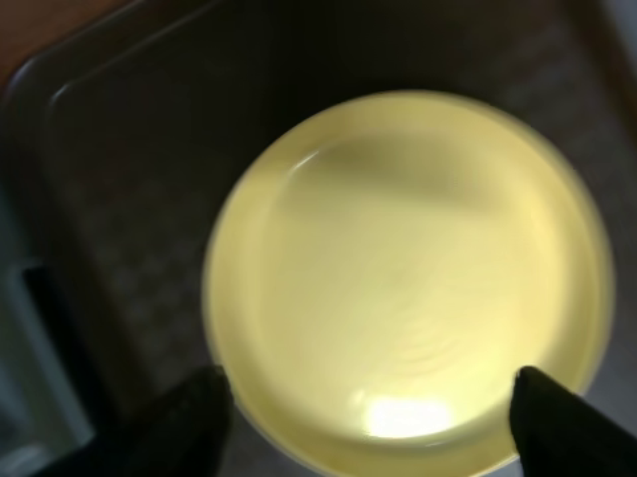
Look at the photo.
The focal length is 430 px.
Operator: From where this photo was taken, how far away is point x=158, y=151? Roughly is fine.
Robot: 233 mm
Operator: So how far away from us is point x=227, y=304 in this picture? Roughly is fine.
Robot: 221 mm
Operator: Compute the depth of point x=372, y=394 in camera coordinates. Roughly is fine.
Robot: 217 mm
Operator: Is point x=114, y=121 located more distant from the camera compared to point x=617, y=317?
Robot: yes
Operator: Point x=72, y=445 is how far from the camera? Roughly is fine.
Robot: 231 mm
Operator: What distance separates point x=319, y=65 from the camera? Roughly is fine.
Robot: 218 mm
